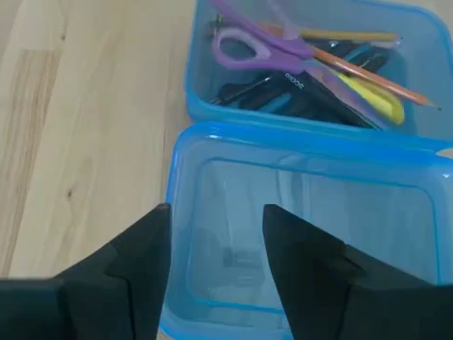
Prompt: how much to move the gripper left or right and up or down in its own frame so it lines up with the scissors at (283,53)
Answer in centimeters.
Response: 6.7 to the right, 5.7 up

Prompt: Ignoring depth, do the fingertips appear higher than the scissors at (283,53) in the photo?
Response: no

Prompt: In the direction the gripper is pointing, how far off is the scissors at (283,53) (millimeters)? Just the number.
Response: 173

